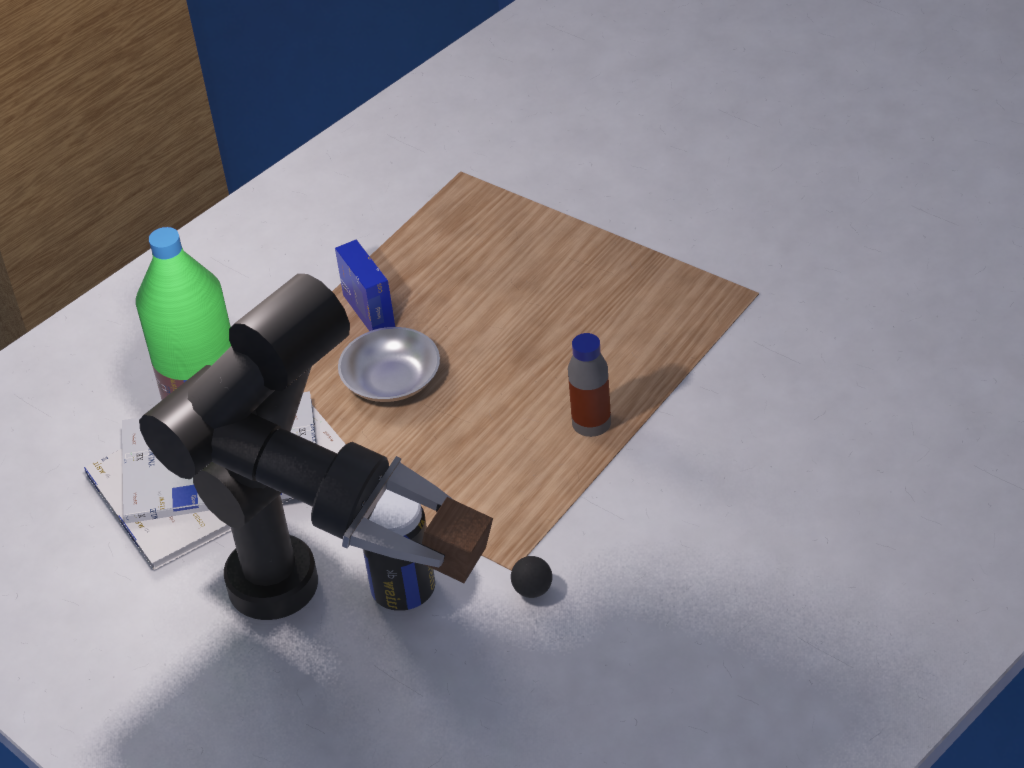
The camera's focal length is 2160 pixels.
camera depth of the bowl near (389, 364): 2.45 metres
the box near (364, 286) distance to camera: 2.44 metres
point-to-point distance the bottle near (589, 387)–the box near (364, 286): 0.31 metres
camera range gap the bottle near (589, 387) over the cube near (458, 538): 0.42 metres
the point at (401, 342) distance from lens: 2.46 metres
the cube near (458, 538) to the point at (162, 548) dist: 0.51 metres
